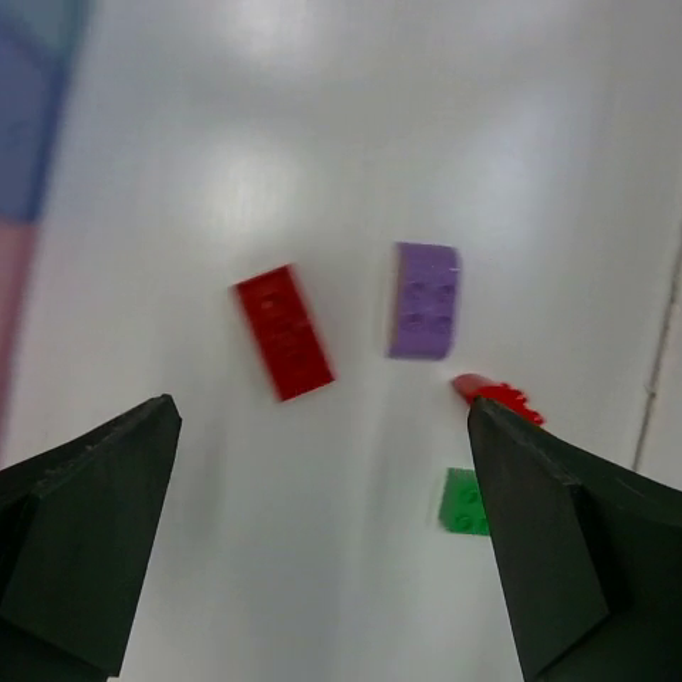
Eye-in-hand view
Cropping slivers off the image's lower edge, which object is lost sooner, the purple lego near (x=428, y=266) or the green lego near (x=462, y=515)? the green lego
Because of the green lego near (x=462, y=515), which side of the frame is the safe lane, left or right? left
